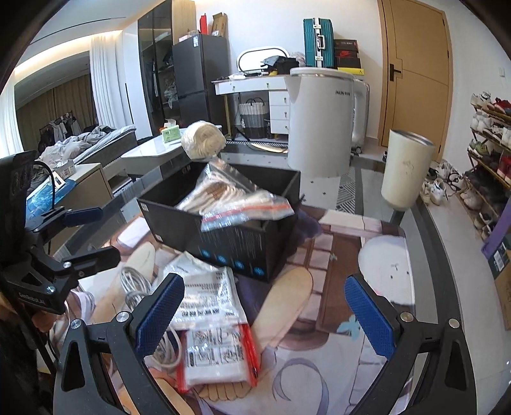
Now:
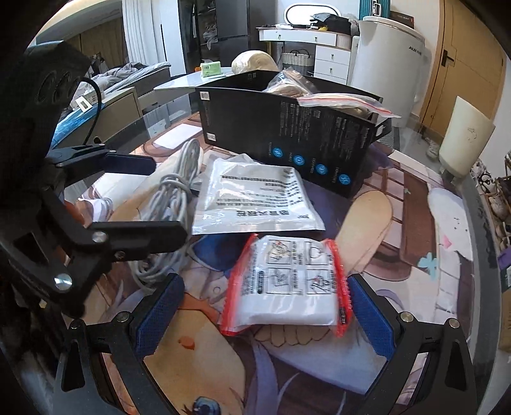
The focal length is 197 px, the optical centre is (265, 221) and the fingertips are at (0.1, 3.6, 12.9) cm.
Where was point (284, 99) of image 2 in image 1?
[196, 217]
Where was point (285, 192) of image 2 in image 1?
[217, 292]
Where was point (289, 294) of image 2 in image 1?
[210, 364]
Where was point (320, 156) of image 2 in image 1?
[235, 256]
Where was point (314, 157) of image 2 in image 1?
[231, 256]
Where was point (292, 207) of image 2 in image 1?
[222, 305]
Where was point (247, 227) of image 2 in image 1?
[188, 325]
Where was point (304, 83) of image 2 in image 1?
[228, 171]
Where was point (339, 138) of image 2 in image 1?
[242, 243]
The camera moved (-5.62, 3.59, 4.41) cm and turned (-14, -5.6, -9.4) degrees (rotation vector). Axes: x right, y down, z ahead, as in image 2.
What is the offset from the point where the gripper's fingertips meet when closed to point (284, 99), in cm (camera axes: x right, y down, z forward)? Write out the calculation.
Match in image 1: (196, 217)
Lens distortion: too large to triangulate
Estimated depth ≈ 12.5 cm
Right of the camera ≈ 1.4 cm
Down from the camera ≈ -9.0 cm
Offset = (right, down, depth) - fingertips = (1.4, -9.0, 12.5) - (0.1, 3.6, 12.9) = (1.3, -12.6, -0.4) cm
Would the fingertips close on that exact spot? no
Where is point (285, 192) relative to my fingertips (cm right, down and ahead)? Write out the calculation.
Match in image 1: (217, 292)
Lens distortion: too large to triangulate
Estimated depth ≈ 14.4 cm
Right of the camera = (x - centre x) · depth / focal length = (285 - 265) · 14.4 / 197 = 1.5 cm
Down from the camera = (y - centre y) · depth / focal length = (192 - 221) · 14.4 / 197 = -2.1 cm
Offset = (right, down, depth) - fingertips = (1.5, -2.1, 14.4) - (0.1, 3.6, 12.9) = (1.4, -5.7, 1.5) cm
Would the fingertips close on that exact spot? no
